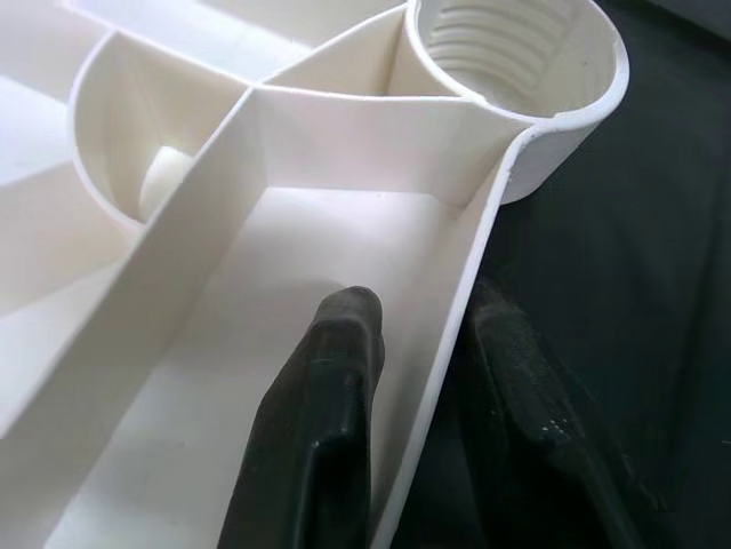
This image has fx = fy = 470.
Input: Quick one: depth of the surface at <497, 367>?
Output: 6.5 centimetres
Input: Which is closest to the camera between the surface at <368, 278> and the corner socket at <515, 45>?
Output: The surface at <368, 278>
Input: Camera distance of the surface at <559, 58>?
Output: 14.0 centimetres
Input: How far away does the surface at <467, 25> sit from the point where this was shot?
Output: 14.9 centimetres
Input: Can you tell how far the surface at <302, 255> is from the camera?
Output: 12.7 centimetres
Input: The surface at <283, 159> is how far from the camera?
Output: 12.7 centimetres
